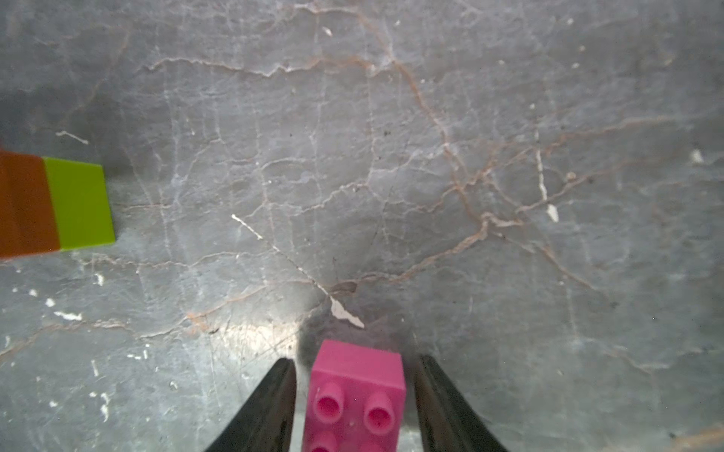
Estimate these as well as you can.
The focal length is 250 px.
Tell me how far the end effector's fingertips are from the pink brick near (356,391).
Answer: 1.3 centimetres.
